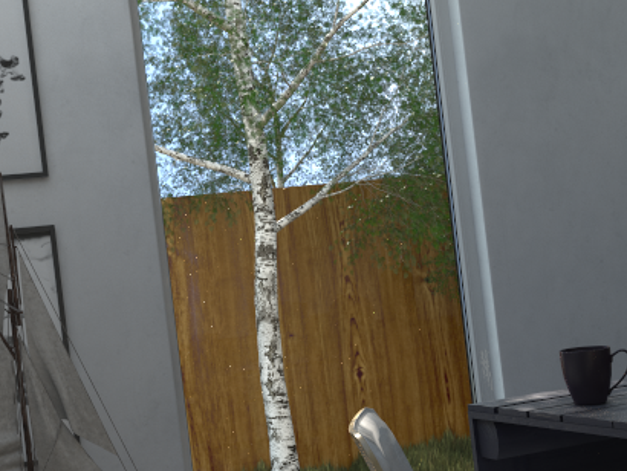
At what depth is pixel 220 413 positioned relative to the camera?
3.56m

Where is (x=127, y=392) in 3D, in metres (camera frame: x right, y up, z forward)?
(-0.48, -0.40, 3.35)

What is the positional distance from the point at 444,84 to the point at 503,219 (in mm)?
419

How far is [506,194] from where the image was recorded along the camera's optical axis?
3874 mm

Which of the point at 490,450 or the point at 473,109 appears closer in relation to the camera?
the point at 490,450

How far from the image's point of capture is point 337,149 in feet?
12.3

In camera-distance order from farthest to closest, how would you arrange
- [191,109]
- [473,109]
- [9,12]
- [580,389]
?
[473,109] → [191,109] → [9,12] → [580,389]

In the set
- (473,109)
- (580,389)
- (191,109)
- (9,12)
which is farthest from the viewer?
(473,109)

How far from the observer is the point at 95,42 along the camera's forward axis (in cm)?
337

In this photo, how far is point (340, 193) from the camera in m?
3.75

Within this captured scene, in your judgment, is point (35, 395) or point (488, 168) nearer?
point (35, 395)

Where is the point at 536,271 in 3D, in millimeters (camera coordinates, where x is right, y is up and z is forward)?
(633, -105, 3901)

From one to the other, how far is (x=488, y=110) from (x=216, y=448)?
1241 mm

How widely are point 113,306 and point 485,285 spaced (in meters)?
1.12

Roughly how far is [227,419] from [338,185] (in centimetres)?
73

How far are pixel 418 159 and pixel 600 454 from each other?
1132 mm

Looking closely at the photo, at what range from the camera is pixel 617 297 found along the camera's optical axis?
4016mm

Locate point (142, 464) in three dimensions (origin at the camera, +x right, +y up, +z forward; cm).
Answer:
(-44, -58, 336)

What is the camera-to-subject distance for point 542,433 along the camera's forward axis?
9.46 ft

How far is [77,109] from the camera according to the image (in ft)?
11.0

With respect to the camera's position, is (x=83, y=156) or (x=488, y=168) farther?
(x=488, y=168)

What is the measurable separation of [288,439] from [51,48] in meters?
1.22

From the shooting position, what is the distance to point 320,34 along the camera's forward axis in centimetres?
375
